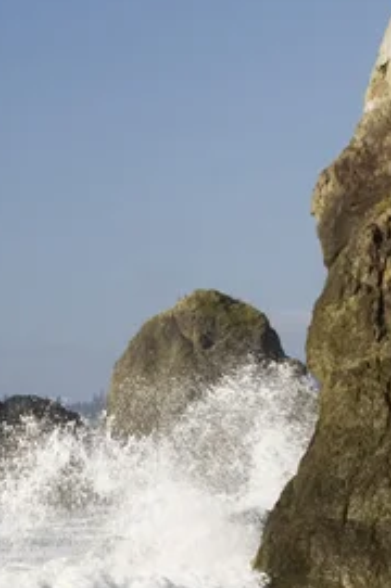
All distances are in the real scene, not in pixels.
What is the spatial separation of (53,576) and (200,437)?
14.8m

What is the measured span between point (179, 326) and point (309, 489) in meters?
50.1

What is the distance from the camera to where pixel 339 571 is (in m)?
17.2

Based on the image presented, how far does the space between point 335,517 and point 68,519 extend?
22.7 meters

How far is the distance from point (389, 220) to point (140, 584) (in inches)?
171

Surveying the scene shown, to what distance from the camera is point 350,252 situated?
18.5 meters

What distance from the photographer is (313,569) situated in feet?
57.2

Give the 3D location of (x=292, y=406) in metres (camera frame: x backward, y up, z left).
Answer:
(-39.31, -2.42, -2.07)

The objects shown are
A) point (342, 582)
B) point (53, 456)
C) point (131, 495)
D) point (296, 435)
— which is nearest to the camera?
point (342, 582)

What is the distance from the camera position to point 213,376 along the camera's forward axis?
65.8 m

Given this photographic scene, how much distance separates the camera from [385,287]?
59.2 feet

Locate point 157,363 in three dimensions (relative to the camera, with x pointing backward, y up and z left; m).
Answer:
(-68.36, -2.58, 1.41)

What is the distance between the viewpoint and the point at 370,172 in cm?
1894

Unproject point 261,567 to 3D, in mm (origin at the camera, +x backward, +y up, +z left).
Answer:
(-17830, -2644, -642)

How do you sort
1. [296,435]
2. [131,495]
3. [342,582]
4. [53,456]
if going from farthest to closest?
[53,456] > [296,435] > [131,495] > [342,582]

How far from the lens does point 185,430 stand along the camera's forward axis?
34049 mm

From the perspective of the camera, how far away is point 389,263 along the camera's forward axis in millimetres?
18083

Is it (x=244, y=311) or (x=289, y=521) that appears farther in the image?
(x=244, y=311)

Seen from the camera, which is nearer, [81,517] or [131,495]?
[131,495]

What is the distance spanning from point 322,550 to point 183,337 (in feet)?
165

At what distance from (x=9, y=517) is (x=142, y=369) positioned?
2254 centimetres

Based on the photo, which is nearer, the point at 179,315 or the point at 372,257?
the point at 372,257

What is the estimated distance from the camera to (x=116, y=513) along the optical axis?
26503mm
